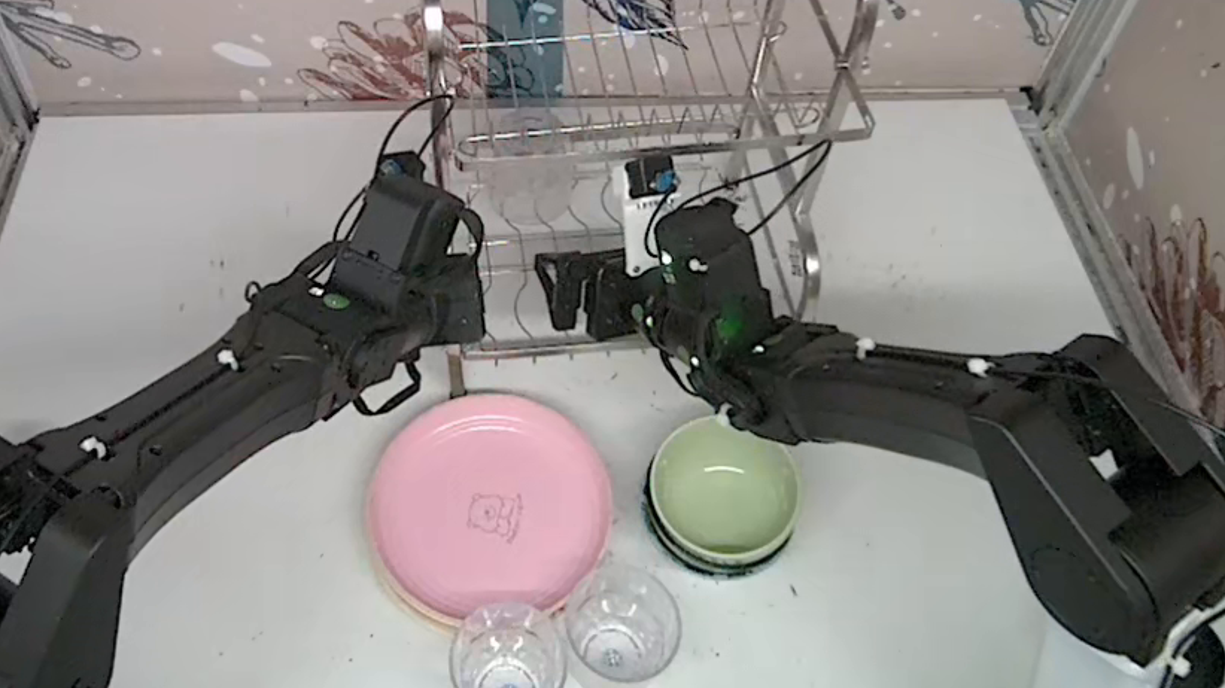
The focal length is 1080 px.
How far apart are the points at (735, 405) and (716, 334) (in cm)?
5.2
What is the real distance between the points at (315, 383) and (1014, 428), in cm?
35.7
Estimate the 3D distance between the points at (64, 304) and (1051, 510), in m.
0.885
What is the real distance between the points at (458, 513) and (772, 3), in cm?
52.2
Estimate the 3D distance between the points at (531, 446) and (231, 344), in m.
0.402
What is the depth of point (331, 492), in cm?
93.2
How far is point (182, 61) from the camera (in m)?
1.239
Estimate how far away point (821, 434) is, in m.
0.682
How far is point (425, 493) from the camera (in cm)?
92.0
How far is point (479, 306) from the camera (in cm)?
80.4
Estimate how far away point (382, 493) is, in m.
0.918
